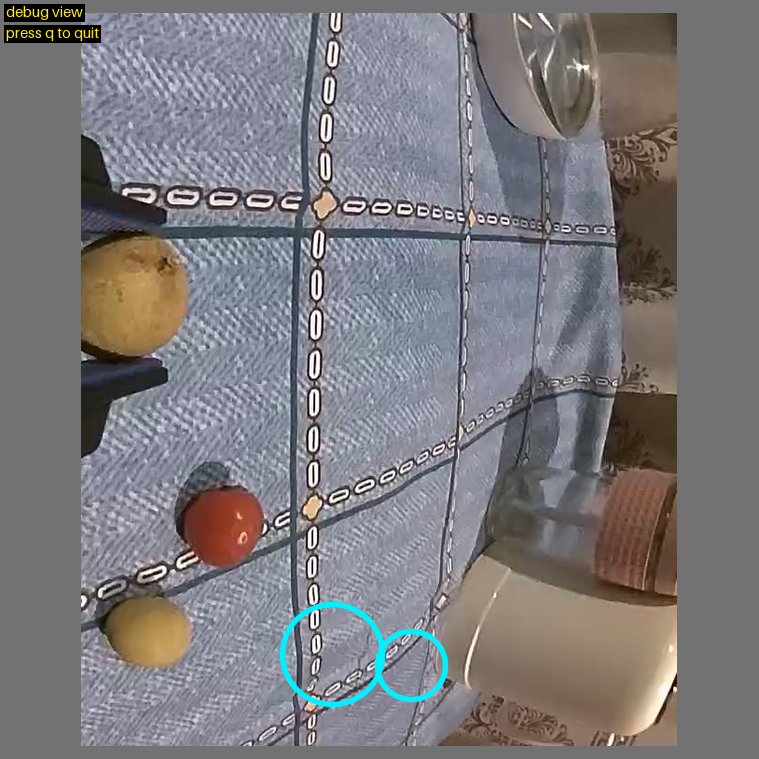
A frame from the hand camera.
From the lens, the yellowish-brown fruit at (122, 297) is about 10.1 centimeters away.
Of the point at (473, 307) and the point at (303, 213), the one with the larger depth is the point at (473, 307).
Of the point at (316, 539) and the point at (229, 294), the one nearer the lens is the point at (229, 294).
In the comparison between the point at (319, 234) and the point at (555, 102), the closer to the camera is the point at (319, 234).
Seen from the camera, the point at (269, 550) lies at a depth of 22.9 centimeters.
